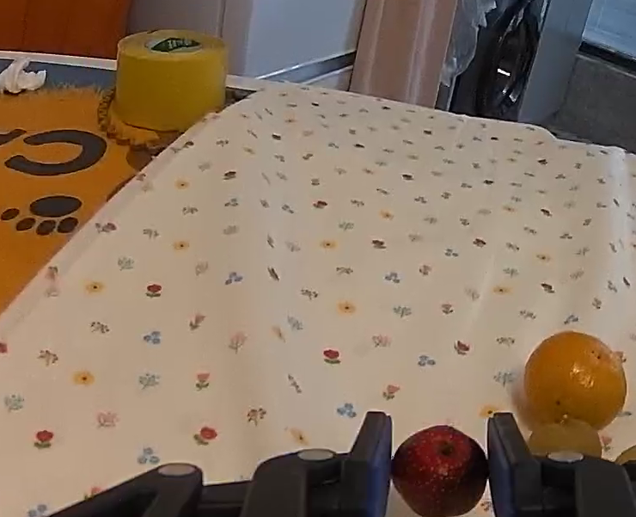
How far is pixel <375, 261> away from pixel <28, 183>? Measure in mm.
205
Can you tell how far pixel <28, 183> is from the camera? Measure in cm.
34.4
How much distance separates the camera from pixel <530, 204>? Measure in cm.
38.5
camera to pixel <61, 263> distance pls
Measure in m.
0.270
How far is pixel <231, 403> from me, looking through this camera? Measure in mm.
220
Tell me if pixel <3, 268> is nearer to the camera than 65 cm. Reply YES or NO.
YES.
